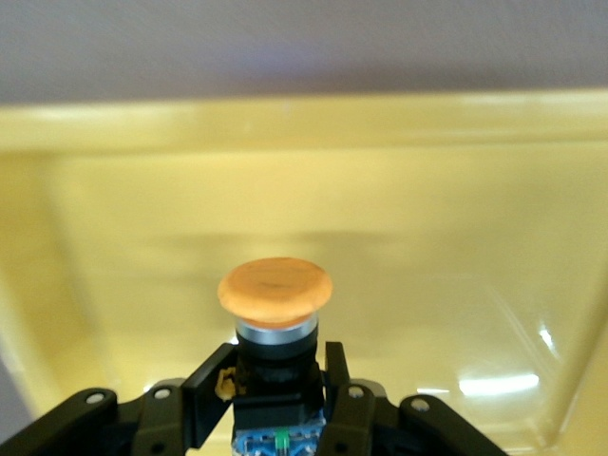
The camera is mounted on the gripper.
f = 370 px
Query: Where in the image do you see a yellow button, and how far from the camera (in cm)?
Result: (275, 291), 12 cm
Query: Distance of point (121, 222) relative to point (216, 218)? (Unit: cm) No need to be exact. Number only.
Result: 5
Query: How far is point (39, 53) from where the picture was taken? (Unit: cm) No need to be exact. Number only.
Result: 14
